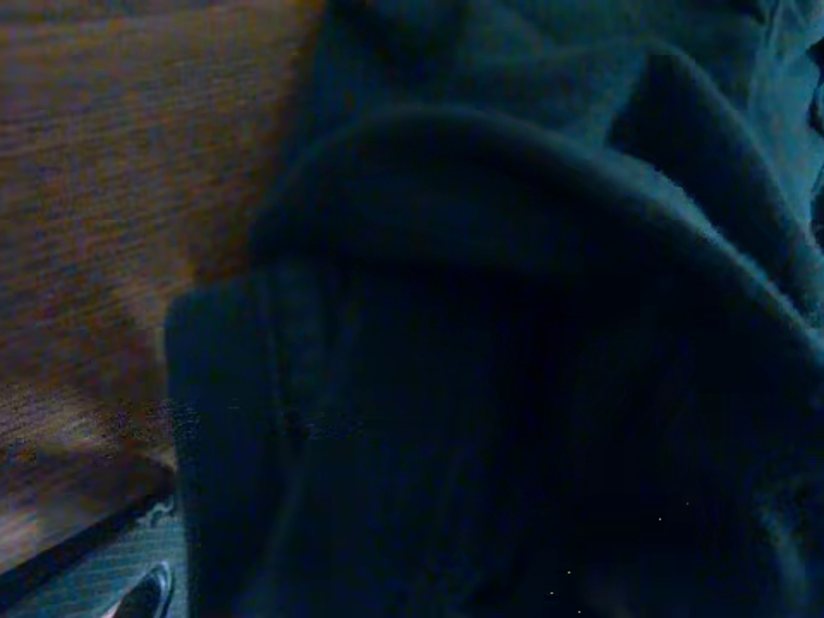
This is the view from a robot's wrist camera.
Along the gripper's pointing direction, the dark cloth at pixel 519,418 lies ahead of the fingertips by 9 millimeters.
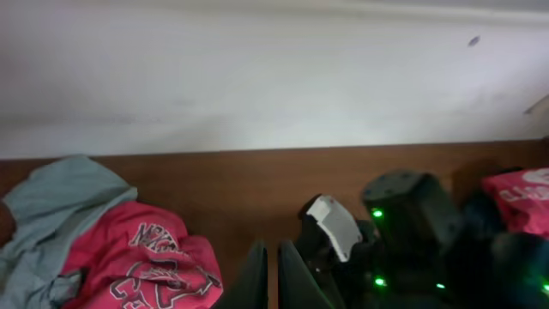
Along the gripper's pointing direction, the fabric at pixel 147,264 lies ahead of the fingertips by 259 millimeters.
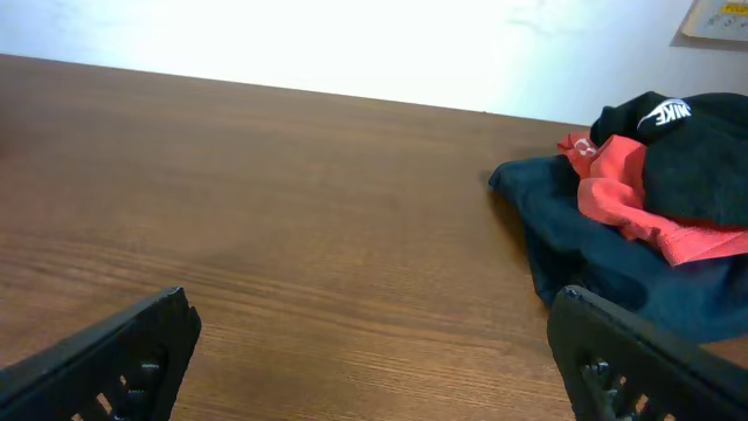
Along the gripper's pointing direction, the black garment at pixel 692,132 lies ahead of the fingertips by 220 millimeters.
